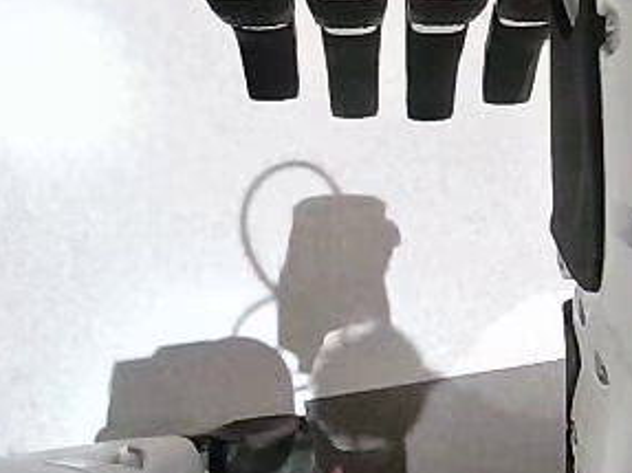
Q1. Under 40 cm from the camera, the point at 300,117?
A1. No

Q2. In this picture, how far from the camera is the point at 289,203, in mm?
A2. 663 mm

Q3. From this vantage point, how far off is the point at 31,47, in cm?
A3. 67.9 cm

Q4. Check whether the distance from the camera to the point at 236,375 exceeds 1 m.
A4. No

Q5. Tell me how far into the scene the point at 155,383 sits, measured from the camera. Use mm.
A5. 626 mm

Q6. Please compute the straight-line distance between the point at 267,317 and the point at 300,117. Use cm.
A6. 18.9 cm

